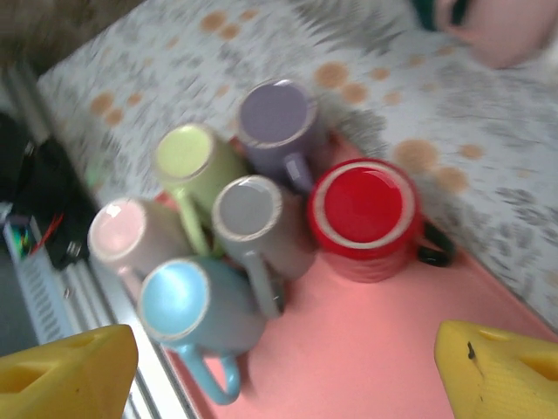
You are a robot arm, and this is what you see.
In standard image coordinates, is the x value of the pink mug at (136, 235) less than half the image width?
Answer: yes
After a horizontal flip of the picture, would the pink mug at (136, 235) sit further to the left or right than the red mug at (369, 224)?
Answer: right
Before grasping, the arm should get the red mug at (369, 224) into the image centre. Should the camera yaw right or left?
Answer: right
